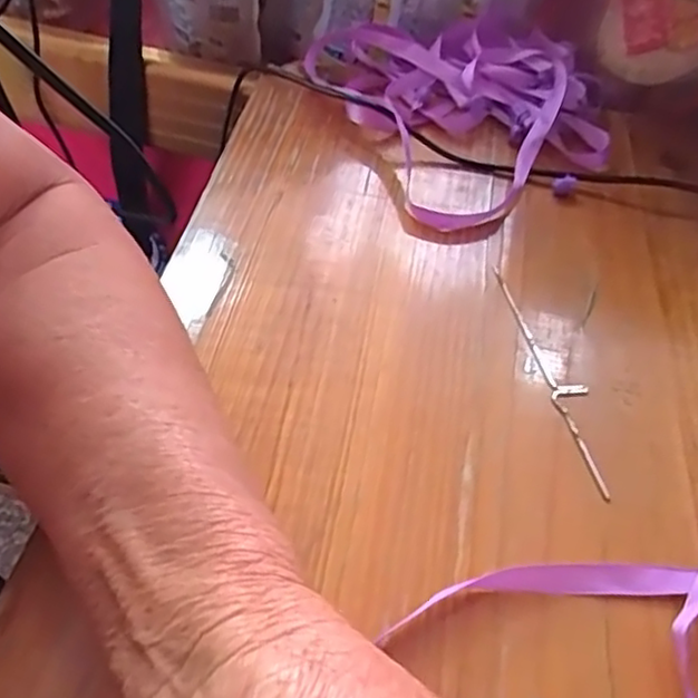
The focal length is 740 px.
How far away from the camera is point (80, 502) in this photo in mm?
193

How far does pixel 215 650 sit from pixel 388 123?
0.318m

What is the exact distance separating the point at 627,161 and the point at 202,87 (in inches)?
11.00

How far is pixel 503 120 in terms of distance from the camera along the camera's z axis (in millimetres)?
430

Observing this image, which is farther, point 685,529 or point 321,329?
point 321,329

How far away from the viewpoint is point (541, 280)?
34.8 cm

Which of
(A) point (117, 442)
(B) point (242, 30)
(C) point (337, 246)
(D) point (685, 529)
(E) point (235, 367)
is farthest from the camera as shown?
(B) point (242, 30)

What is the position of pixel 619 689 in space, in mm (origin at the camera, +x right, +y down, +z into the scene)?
(81, 103, 221)

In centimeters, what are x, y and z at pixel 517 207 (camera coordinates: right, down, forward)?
(8.9, -7.4, 39.0)

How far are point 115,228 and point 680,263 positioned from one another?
0.263 m

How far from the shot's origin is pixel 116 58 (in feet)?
1.634

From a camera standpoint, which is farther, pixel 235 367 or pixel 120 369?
pixel 235 367

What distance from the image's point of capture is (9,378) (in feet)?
0.733

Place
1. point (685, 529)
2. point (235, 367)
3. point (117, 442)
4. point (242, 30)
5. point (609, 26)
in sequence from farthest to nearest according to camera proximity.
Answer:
point (242, 30) > point (609, 26) > point (235, 367) > point (685, 529) > point (117, 442)

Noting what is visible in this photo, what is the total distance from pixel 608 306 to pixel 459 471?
0.120 metres

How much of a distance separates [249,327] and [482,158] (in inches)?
6.90

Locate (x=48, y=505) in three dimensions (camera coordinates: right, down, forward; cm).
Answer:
(-8.3, 4.3, 20.1)

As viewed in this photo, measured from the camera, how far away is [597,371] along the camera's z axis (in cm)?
30.7

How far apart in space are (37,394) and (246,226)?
16.8 cm

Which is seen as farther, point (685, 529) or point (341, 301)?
point (341, 301)

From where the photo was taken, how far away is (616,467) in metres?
0.273

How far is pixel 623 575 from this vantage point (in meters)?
0.242

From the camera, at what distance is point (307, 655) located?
13.9 centimetres
